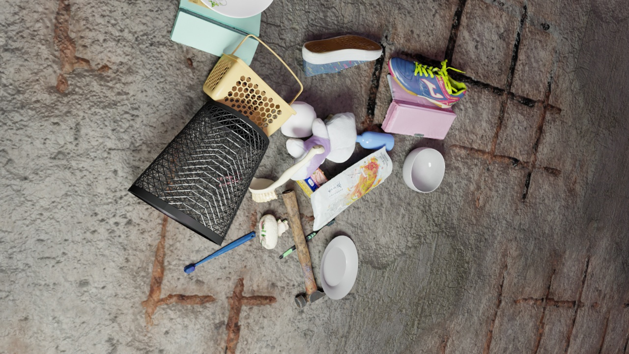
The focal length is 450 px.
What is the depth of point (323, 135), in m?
1.040
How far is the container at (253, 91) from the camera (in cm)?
100.7
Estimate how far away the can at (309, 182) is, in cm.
116.2
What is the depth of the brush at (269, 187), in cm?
102.4
